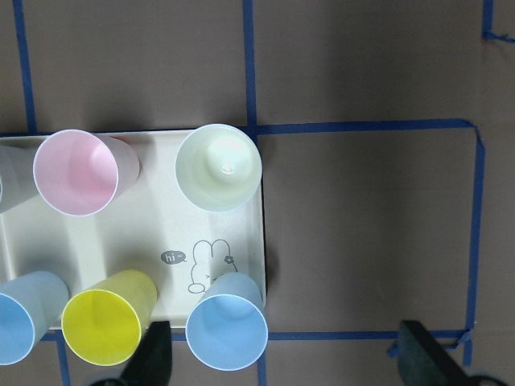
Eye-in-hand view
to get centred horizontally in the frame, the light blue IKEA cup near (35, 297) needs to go right.
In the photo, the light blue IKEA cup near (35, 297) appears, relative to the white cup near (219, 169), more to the left.
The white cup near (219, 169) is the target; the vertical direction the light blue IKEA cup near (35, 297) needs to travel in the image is up.
